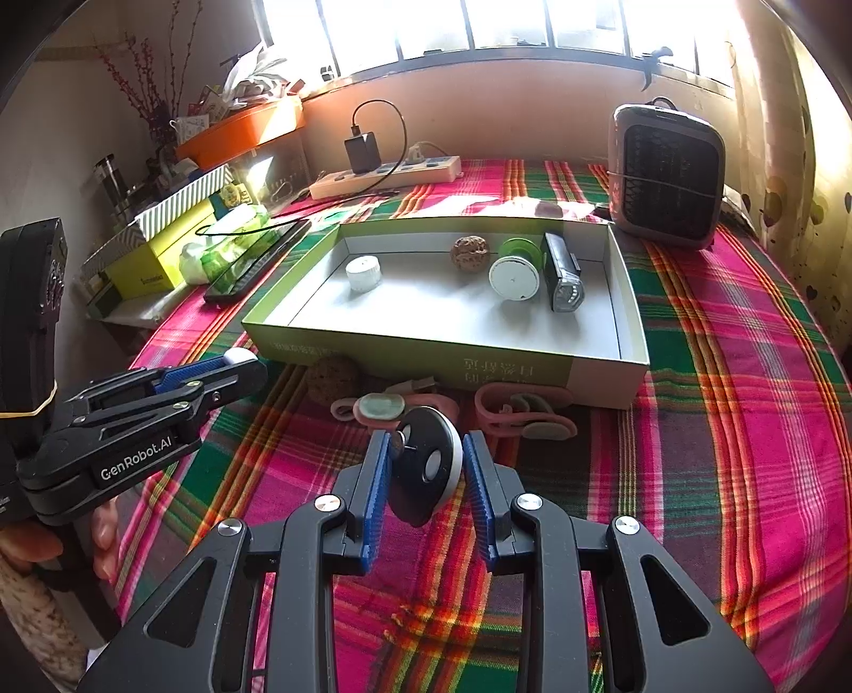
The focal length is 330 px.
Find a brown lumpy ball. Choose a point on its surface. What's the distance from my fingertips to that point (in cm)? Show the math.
Where the fingertips would meet: at (426, 448), depth ≈ 12.9 cm
Brown lumpy ball: at (468, 254), depth ≈ 23.0 cm
Forward = object depth - fingertip depth = 23.0 - 12.9 = 10.1 cm
Right of the fingertips ≈ 3.2 cm
Down from the fingertips ≈ -11.2 cm
Total distance = √(forward² + right² + down²) = √(10.1² + 3.2² + (-11.2)²) = 15.4 cm
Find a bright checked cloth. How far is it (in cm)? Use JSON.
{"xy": [696, 453], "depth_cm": 11.8}
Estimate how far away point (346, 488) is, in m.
0.09
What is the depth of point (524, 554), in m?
0.06
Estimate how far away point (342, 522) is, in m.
0.07
